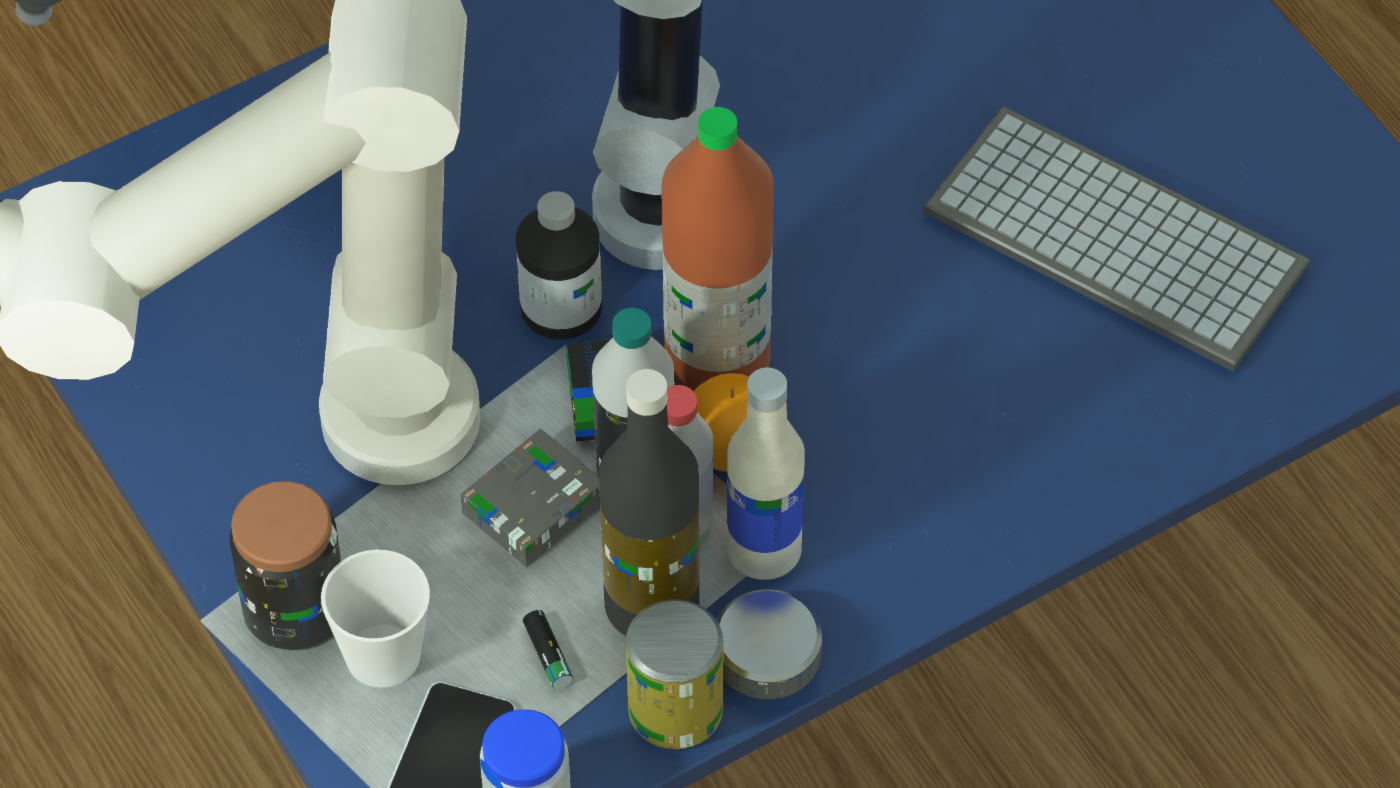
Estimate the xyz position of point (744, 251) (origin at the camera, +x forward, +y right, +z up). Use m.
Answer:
(3.178, 0.035, 0.112)

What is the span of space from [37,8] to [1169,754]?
1405 millimetres

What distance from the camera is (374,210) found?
3.028 m

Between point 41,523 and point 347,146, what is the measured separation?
4.540 feet

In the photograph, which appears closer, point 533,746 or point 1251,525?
point 533,746

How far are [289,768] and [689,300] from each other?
1005 millimetres

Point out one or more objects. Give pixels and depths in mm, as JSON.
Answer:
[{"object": "bottle", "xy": [559, 268], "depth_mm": 3292}, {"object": "jar", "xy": [524, 752], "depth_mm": 3036}]

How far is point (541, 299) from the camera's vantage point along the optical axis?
10.923ft

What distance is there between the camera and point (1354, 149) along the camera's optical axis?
3.483 metres

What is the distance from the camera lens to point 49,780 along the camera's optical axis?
403.1 cm

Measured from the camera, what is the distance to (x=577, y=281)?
3.311 metres

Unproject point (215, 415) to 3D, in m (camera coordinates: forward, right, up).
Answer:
(3.329, -0.399, -0.018)

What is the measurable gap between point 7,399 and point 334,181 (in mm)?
947

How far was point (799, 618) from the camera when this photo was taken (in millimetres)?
3175

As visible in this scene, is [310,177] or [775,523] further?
[775,523]

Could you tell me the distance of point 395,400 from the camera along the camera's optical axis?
126.07 inches

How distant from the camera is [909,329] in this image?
3.376 meters
